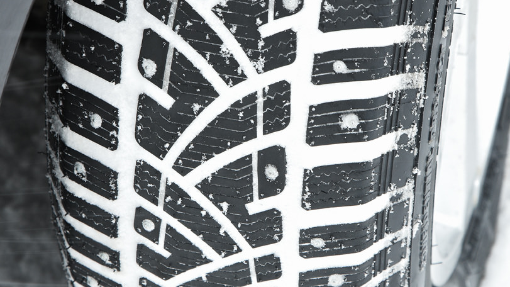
Camera-to-tread block @ [356, 180] range in meters? Round it. Format: JSON
Answer:
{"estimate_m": 0.55}
Give an estimate of the overall length of the tread block @ [356, 180]. [meters] Round it. Format: JSON
Answer:
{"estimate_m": 0.06}
